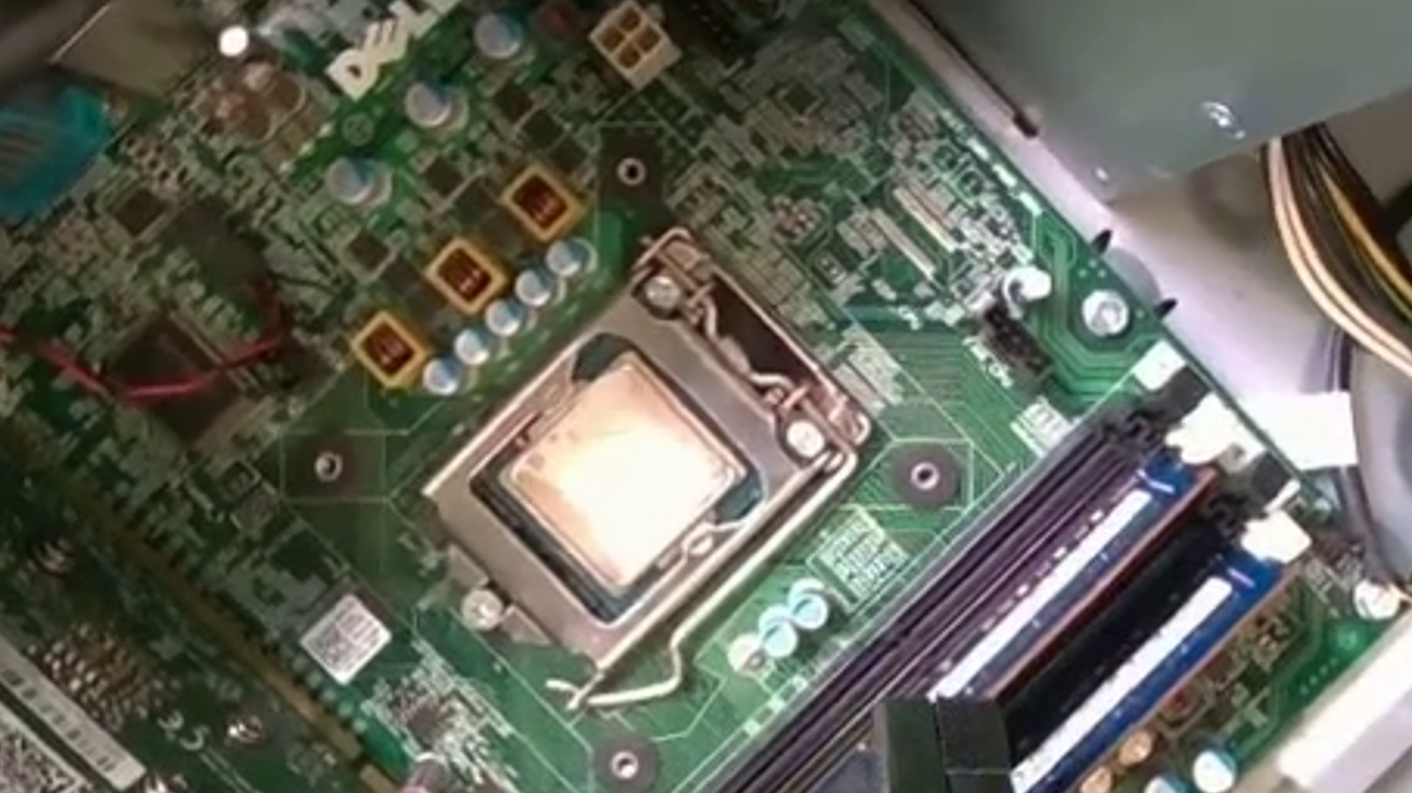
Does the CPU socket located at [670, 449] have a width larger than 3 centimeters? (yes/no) yes
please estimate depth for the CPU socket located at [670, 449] approx. 21.4 centimeters
